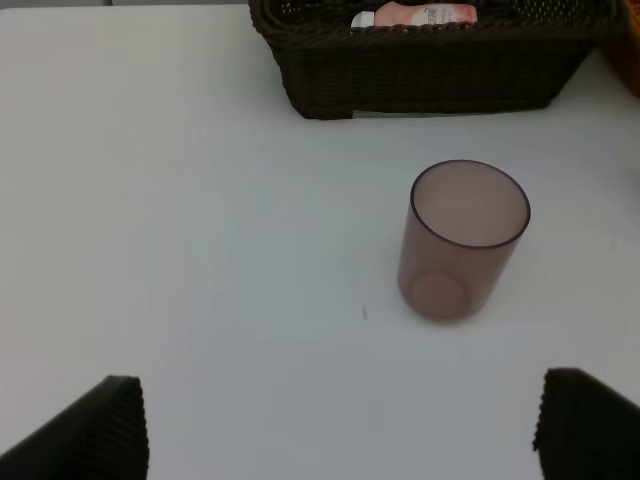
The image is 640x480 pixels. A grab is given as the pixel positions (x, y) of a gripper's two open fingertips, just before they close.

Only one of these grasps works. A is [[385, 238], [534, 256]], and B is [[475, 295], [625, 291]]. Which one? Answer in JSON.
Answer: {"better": "A", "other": "slips"}

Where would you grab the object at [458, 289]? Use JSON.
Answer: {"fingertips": [[388, 209], [533, 257]]}

